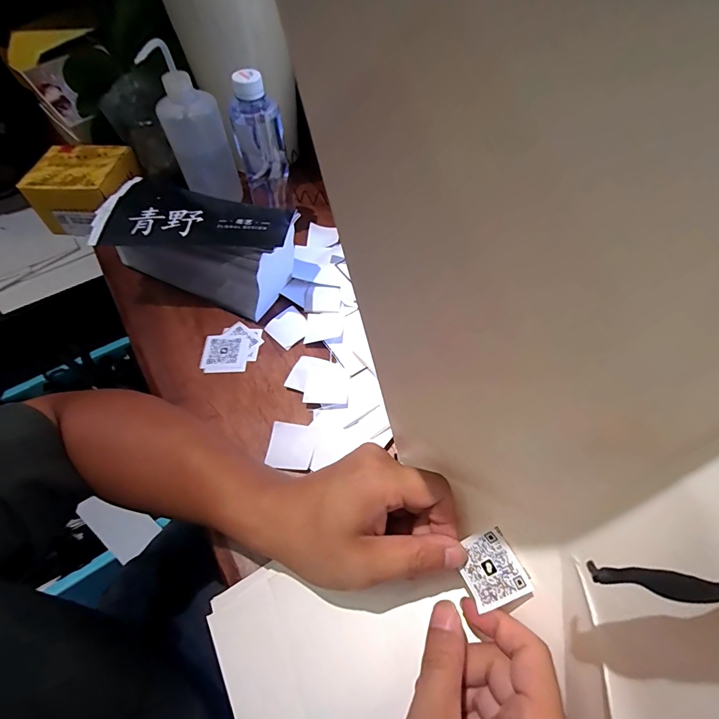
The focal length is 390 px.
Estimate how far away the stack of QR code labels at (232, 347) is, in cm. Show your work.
Endpoints: (204, 343), (263, 343)
Actual span: about 6.7 cm
Span in the image = 263 - 204 = 59 px
Distance = focal length * actual span / span in the image = 390 * 6.7 / 59 = 44.3 cm
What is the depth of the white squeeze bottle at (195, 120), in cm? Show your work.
Endpoints: (156, 38), (228, 200)
Actual span: about 21.8 cm
Span in the image = sqrt((228 - 156)^2 + (200 - 38)^2) = 177 px
Distance = focal length * actual span / span in the image = 390 * 21.8 / 177 = 48.0 cm
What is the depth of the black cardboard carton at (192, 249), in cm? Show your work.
Endpoints: (92, 222), (291, 272)
Actual span: about 23.9 cm
Span in the image = sqrt((291 - 92)^2 + (272 - 222)^2) = 205 px
Distance = focal length * actual span / span in the image = 390 * 23.9 / 205 = 45.5 cm
